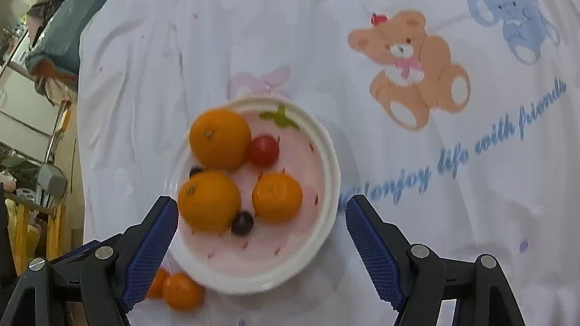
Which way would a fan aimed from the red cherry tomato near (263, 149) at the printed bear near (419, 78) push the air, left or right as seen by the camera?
Right.

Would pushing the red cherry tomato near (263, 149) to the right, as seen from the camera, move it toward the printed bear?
Yes.

